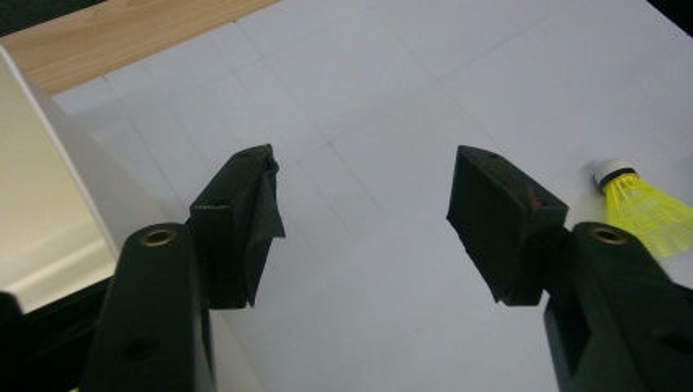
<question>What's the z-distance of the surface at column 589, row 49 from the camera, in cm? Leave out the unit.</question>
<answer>36.1</answer>
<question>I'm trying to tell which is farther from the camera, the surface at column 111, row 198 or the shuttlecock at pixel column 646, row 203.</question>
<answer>shuttlecock at pixel column 646, row 203</answer>
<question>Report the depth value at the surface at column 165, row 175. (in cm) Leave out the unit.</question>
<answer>26.6</answer>
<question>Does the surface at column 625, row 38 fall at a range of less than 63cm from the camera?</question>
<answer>Yes.</answer>
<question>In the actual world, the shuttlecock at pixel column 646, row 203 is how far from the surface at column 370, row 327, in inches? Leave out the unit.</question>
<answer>8.9</answer>
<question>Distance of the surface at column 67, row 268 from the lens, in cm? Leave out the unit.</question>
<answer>23.0</answer>
